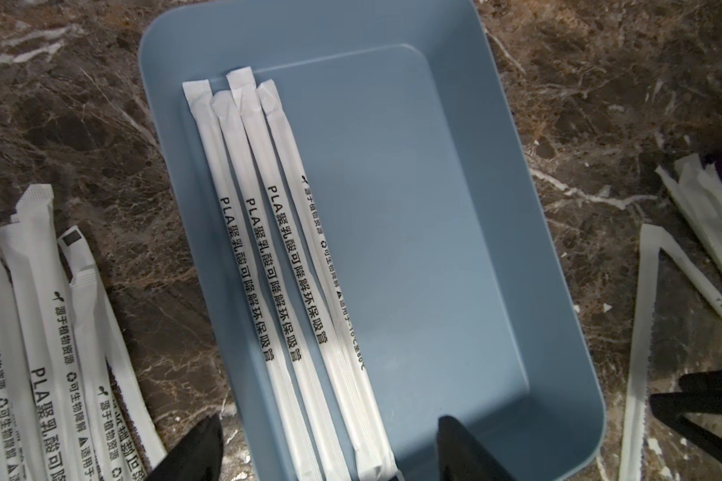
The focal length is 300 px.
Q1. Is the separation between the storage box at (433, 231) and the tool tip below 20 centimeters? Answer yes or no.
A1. Yes

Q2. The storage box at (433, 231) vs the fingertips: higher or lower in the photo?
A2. Higher

